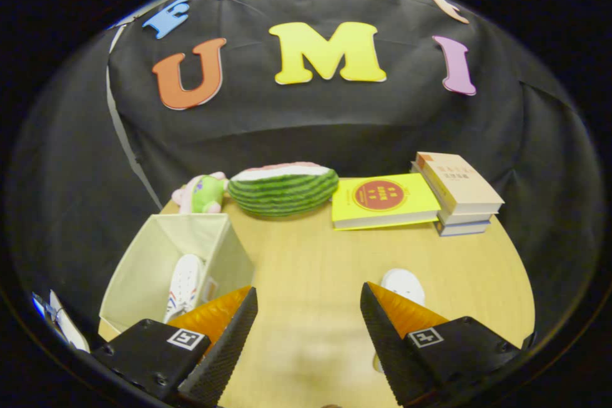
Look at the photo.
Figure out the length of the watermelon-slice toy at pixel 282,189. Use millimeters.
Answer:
Roughly 281 mm.
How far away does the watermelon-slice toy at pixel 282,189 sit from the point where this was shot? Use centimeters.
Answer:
It's roughly 45.9 cm from the lens.
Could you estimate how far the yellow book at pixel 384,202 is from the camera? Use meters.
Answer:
That's 0.478 m.
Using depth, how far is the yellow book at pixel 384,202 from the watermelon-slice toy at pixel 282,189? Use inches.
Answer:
That's roughly 9.9 in.
